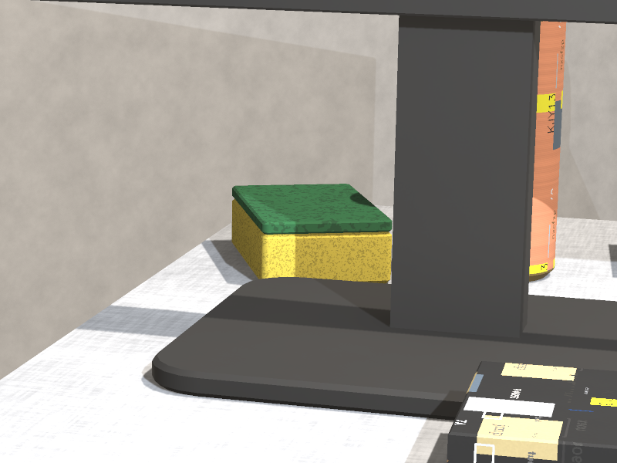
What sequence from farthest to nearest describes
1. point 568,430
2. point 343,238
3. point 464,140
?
point 343,238 > point 464,140 > point 568,430

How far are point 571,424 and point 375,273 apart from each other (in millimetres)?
310

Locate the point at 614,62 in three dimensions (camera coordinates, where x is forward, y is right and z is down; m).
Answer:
(3.963, 0.663, -0.365)

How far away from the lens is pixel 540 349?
74.4 cm

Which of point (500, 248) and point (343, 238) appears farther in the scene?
point (343, 238)

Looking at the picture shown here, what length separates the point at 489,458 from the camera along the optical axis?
1.892 feet

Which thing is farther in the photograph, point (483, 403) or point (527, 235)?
point (527, 235)

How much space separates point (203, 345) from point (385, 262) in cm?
17.3

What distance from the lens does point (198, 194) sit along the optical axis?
11.442 ft

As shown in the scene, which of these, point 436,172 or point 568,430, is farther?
point 436,172

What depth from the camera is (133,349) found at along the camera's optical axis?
77.0 centimetres

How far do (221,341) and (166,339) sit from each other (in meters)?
0.047

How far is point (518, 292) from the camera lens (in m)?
0.758

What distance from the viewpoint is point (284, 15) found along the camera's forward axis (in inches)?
138.32

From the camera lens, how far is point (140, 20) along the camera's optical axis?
3.356 m

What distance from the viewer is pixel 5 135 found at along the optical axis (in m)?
3.260

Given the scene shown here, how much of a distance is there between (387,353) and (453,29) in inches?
5.27

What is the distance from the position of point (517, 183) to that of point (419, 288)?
0.062 meters

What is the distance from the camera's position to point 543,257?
903 mm

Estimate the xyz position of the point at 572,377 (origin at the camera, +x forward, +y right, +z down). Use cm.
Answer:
(64.0, 9.3, 5.1)

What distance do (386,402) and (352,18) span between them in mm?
2949

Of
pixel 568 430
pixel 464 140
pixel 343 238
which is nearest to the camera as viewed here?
pixel 568 430

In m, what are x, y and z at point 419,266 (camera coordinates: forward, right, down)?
(0.766, 0.047, 0.015)
